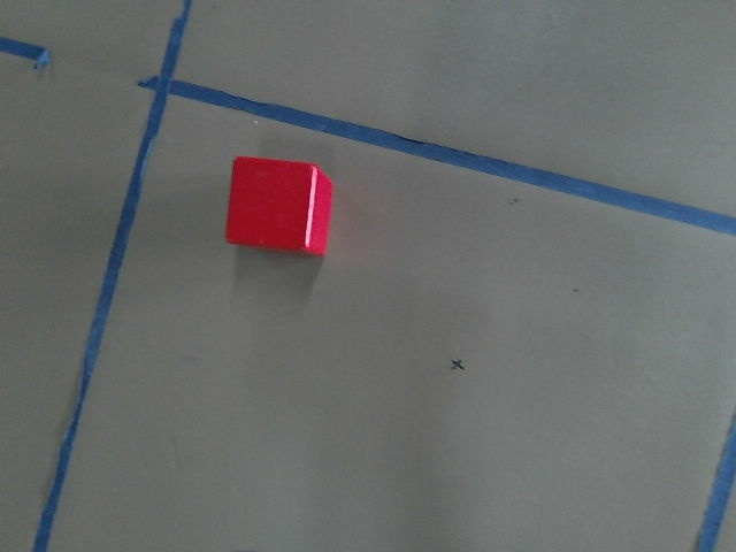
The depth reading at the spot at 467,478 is 32.9 cm.
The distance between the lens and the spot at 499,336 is 32.8 cm.
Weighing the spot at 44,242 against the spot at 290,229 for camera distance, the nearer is the spot at 290,229.
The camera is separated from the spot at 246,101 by 35.1 cm.
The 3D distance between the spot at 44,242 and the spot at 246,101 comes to 17.2 cm.
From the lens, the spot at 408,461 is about 33.3 cm away.
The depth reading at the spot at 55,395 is 36.4 cm.
